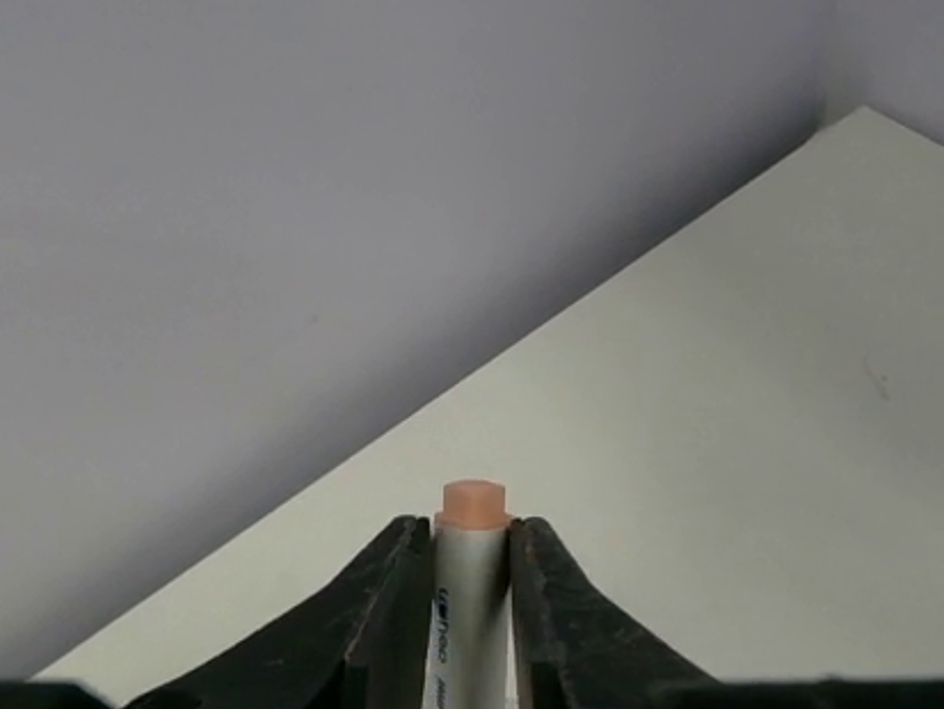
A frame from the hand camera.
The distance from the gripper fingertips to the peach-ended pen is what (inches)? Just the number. 0.7
